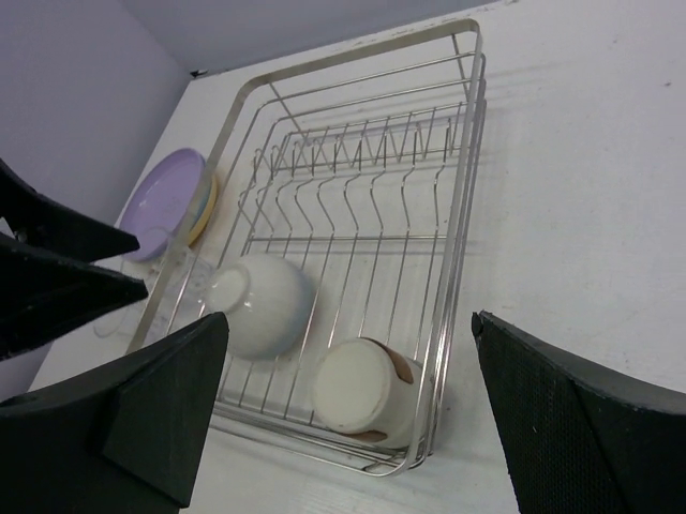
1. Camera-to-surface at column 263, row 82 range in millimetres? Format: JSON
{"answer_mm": 530}
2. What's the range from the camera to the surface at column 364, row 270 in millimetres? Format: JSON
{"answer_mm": 459}
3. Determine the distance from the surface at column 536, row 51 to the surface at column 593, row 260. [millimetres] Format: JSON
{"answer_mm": 274}
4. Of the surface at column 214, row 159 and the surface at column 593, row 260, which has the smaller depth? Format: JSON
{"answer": "surface at column 593, row 260"}
